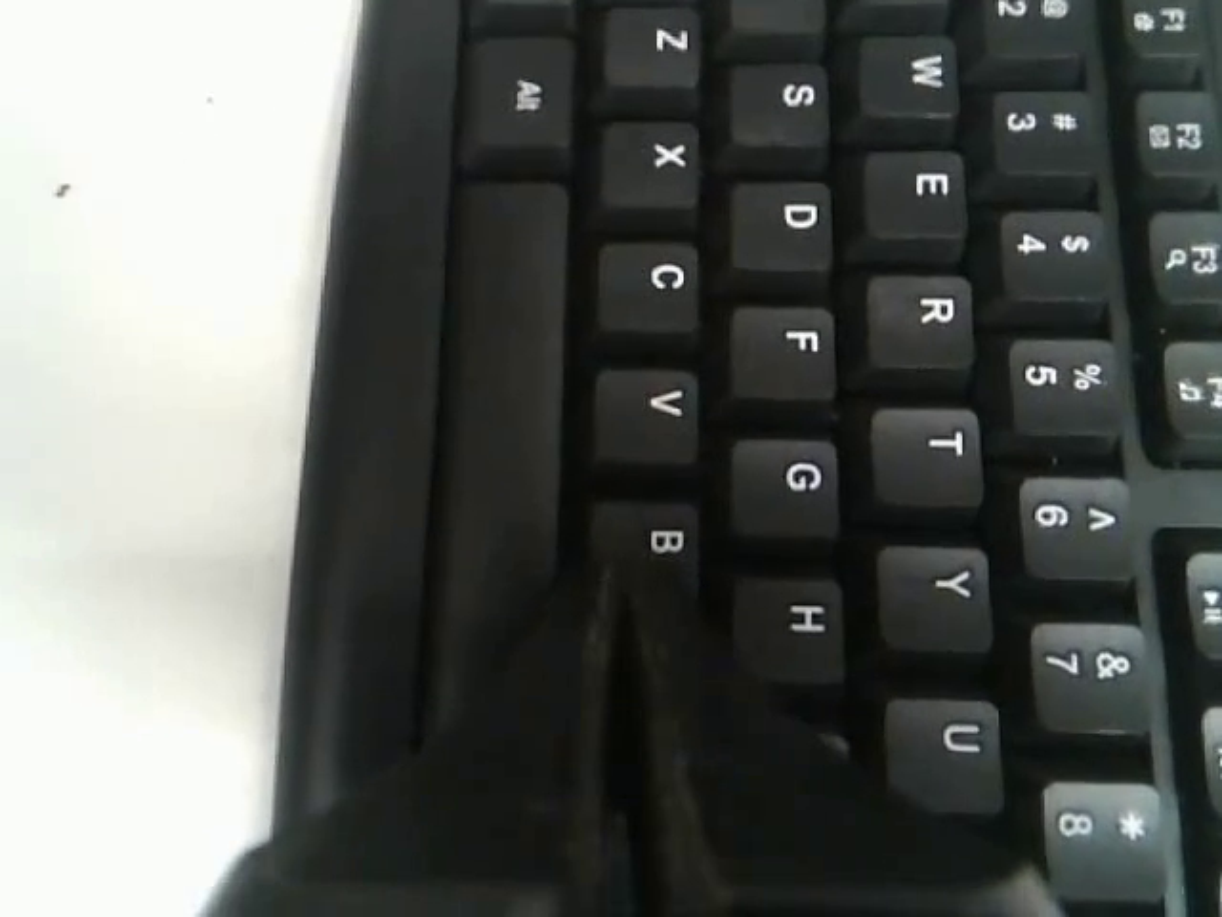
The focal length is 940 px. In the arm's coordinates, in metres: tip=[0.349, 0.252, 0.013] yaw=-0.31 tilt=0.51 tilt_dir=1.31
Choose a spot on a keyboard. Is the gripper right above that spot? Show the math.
Keyboard: pixel (812, 306)
Where the gripper would land: (622, 683)
Gap right in the image: about 0.026 m
Gap up in the image: about 0.051 m
Image right, in the arm's axes = (cos(yaw), sin(yaw)) = (cos(-0.31), sin(-0.31)) = (0.952, -0.305)
Image up, in the arm's axes = (-sin(yaw), cos(yaw)) = (0.305, 0.952)
Move = gap right * image right + gap up * image up = 0.026 * (0.952, -0.305) + 0.051 * (0.305, 0.952) = (0.040, 0.041) m
Goal = tip + move = (0.349, 0.252) + (0.040, 0.041) = (0.389, 0.293) m
Length of the move = sqrt(0.040^2 + 0.041^2) = 0.057 m
Lined up (within 0.02 m)? 0.057 >= 0.02, so no
